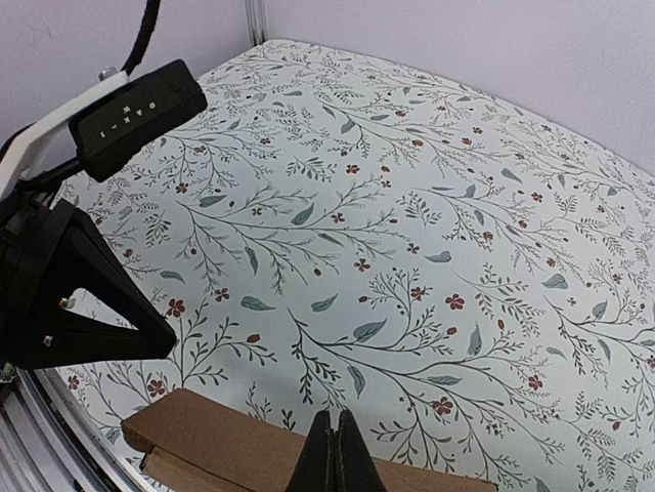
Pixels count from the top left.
Q: The spot at pixel 482,164 — depth?
(A) 73.1 cm
(B) 41.7 cm
(C) 128.0 cm
A: B
Q: Work out how far the table at pixel 409,205 is from the spot at pixel 282,440.
(A) 46.1 cm
(B) 17.5 cm
(C) 28.4 cm
A: C
Q: How do the spot at pixel 364,26 and the table at pixel 409,205 compare, which is closer to the camera?
(A) the spot at pixel 364,26
(B) the table at pixel 409,205
A: B
Q: Give the 3D distance separating the spot at pixel 413,194 and the spot at pixel 593,400.
(A) 14.9 cm
(B) 28.7 cm
A: B
Q: what depth is the spot at pixel 413,194 at
(A) 38.3 cm
(B) 20.1 cm
A: A
